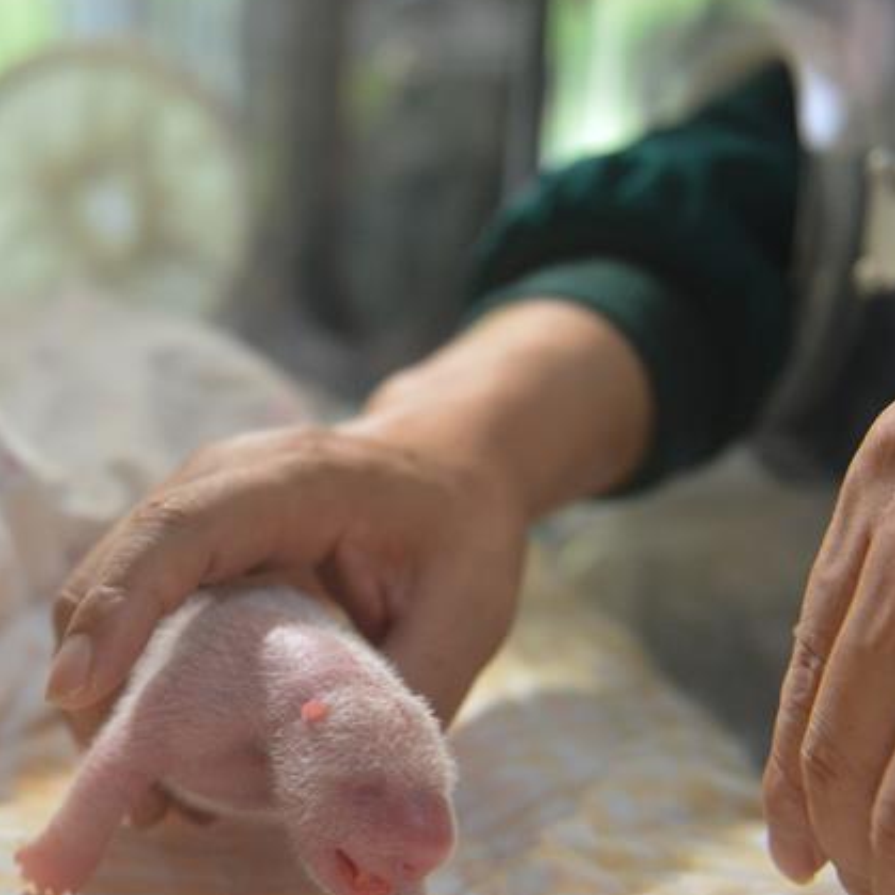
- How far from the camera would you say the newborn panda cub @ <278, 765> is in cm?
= 50.8
